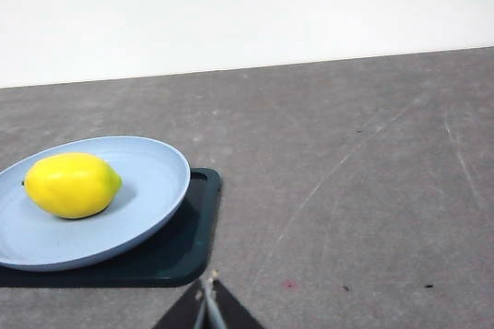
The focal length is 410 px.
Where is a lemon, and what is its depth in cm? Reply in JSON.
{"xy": [73, 185], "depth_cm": 34.0}
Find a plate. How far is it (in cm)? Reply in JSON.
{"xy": [5, 229], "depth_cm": 36.7}
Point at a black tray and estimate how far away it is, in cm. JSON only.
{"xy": [171, 259], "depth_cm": 31.4}
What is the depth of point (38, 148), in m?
0.529
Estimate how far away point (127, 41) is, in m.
0.717
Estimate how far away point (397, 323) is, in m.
0.250
